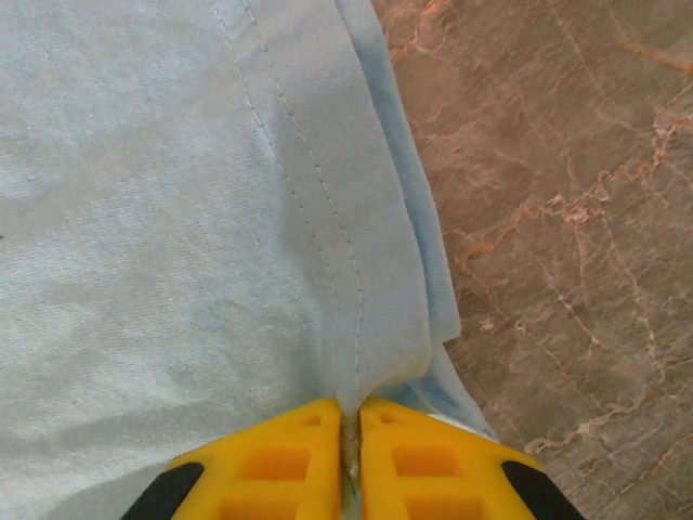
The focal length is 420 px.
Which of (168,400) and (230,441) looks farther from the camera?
(168,400)

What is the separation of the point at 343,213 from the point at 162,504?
5.8 cm

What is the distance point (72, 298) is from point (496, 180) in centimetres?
9.5

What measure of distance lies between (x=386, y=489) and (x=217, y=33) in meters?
0.086

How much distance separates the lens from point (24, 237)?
8.7cm

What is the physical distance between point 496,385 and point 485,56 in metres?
0.074

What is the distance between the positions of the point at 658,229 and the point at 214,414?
0.360ft

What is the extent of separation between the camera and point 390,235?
90 mm

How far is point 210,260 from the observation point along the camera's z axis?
9.0cm

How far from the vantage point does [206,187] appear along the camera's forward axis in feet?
0.287

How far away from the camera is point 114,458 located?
0.311 ft

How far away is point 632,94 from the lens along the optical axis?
0.299ft

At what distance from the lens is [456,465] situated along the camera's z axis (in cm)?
6.8

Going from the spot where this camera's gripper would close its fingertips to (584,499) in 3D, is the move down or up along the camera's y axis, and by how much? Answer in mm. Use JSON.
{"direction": "down", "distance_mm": 26}

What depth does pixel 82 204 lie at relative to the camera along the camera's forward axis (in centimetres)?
8.6

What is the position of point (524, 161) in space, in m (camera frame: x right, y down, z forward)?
(0.038, -0.021, 0.093)

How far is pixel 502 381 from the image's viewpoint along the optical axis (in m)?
0.101

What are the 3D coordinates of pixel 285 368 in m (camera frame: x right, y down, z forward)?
(-0.015, 0.025, 0.095)

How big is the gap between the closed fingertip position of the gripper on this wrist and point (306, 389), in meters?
0.012

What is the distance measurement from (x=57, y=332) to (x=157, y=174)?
40 millimetres

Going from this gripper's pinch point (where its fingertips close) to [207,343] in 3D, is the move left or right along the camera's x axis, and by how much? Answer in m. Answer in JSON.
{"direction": "left", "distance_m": 0.032}

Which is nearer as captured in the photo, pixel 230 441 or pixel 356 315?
pixel 230 441

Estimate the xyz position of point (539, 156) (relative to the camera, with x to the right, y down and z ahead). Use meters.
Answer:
(0.042, -0.022, 0.093)

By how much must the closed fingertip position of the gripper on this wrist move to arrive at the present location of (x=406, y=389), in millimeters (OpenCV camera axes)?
(12, -6, 1)

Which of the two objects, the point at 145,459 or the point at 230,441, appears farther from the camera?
the point at 145,459
